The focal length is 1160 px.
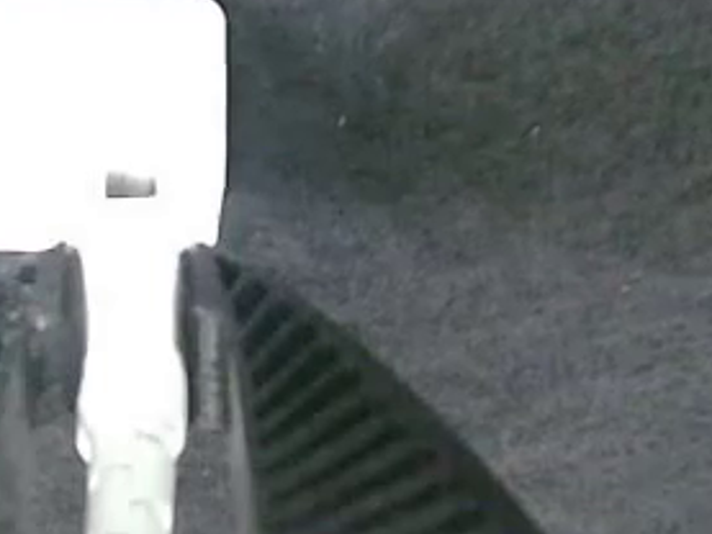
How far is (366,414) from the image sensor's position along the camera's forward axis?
105mm

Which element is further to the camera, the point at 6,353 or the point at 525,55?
the point at 525,55

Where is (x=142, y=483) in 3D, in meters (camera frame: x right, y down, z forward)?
(-0.021, 0.021, 0.117)

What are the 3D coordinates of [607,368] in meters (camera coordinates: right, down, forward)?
(0.037, 0.015, 0.183)

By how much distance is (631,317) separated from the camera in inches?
6.92

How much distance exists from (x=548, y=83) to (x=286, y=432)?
2.58 inches

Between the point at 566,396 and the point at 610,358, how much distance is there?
0.40 inches

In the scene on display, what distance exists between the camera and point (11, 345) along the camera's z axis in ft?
0.369

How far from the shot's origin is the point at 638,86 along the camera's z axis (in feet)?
0.487

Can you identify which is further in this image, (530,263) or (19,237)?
(530,263)

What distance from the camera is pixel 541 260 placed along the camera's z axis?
168mm

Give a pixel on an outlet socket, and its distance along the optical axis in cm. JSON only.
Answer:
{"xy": [19, 116], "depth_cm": 13.5}

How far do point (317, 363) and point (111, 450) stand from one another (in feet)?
0.078

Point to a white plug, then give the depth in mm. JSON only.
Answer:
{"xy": [127, 430], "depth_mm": 119}

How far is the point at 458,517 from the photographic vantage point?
3.74 inches

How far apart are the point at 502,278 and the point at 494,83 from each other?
34 millimetres

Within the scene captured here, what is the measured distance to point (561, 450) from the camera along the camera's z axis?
0.196 metres

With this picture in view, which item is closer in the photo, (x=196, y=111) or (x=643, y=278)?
(x=196, y=111)

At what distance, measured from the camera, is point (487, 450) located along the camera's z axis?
19.6cm
